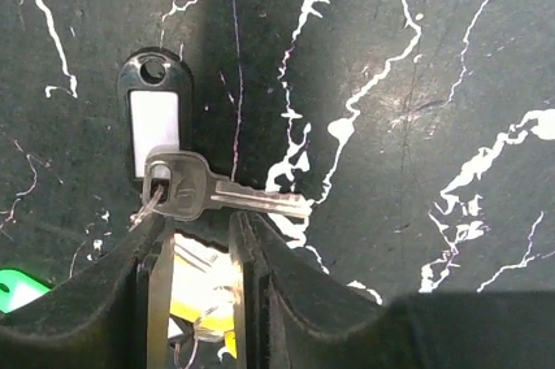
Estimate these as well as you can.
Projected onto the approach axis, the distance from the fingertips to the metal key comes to 0.011 meters.
